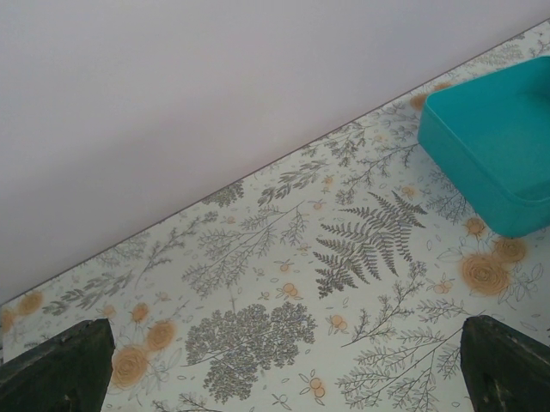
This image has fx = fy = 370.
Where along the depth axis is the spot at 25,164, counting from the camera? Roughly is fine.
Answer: 36 cm
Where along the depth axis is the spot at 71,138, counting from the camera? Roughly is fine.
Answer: 36 cm
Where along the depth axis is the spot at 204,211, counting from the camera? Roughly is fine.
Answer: 47 cm
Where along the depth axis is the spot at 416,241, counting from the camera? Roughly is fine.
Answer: 40 cm
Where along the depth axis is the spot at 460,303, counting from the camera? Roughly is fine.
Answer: 35 cm
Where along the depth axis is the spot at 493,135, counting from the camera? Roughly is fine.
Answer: 46 cm
